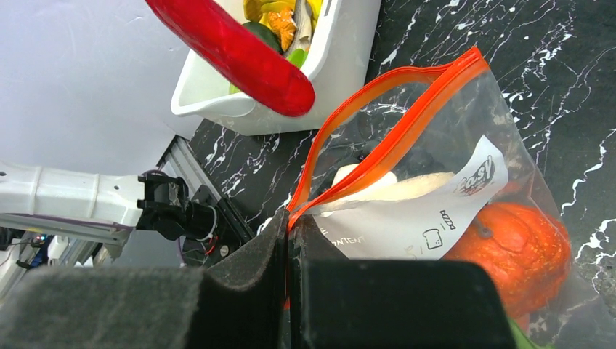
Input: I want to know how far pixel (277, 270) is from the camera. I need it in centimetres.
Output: 9.9 centimetres
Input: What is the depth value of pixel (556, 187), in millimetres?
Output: 290 millimetres
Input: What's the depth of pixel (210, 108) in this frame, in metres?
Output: 0.452 metres
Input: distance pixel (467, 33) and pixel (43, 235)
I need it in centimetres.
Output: 132.2 centimetres
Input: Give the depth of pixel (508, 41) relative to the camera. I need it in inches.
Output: 14.3 inches
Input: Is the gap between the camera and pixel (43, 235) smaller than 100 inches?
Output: Yes
